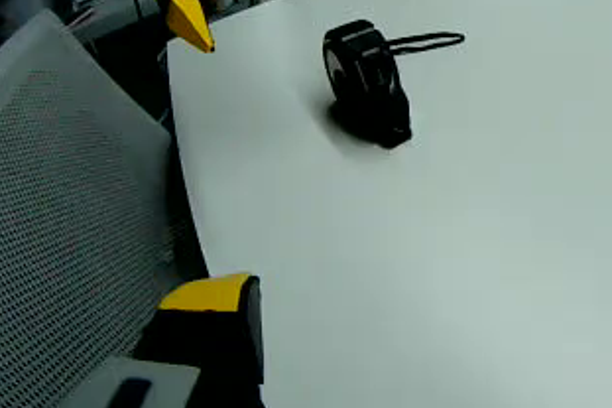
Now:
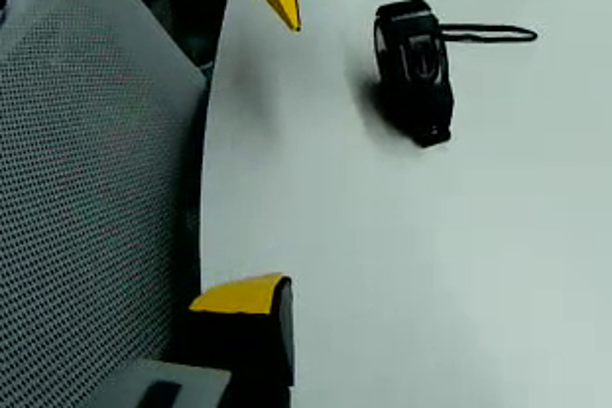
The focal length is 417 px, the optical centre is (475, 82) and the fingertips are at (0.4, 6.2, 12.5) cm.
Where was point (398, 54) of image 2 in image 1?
[354, 69]
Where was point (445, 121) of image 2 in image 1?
[405, 122]
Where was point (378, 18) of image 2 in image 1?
[328, 42]
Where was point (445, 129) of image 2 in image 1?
[407, 129]
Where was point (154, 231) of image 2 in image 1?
[152, 274]
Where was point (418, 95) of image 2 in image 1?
[375, 104]
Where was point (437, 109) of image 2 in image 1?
[396, 113]
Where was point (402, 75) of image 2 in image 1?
[360, 87]
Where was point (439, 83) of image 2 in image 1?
[393, 90]
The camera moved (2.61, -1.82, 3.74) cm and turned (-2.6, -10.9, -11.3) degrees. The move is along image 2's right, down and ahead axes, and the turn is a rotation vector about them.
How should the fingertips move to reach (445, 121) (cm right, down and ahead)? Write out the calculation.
Match in image 1: (405, 122)
Lens distortion: small
Without the rotation = (405, 122) rotated by (2.6, 10.9, 11.3) degrees = (480, 96)
Disparity in x = 480 - 445 = 35 px
Pixels from centre = 480 - 475 = 5 px
Depth = (focal length * move right - pixels from centre * move ahead) / disparity = (417 * 2.61 - 5 * 3.74) / 35 = (1088.37 - 18.7) / 35 = 1069.67 / 35 = 30.6 cm
Right of the camera = (x - centre x) * depth / focal length = (445 - 475) * 30.6 / 417 = -2.2 cm
Down from the camera = (y - centre y) * depth / focal length = (121 - 82) * 30.6 / 417 = 2.9 cm
From the fingertips = (right, down, depth) - fingertips = (-2.2, 2.9, 30.6) - (0.4, 6.2, 12.5) = (-2.6, -3.3, 18.1) cm
If I closed now, would that point be between the fingertips? no
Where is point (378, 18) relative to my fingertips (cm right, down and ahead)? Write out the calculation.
Match in image 1: (328, 42)
Lens distortion: too large to triangulate
Depth by eye ~ 31.4 cm
Right of the camera ~ -7.5 cm
Down from the camera ~ -5.0 cm
From the fingertips = (right, down, depth) - fingertips = (-7.5, -5.0, 31.4) - (0.4, 6.2, 12.5) = (-7.9, -11.2, 18.9) cm
If I closed now, would that point be between the fingertips? no
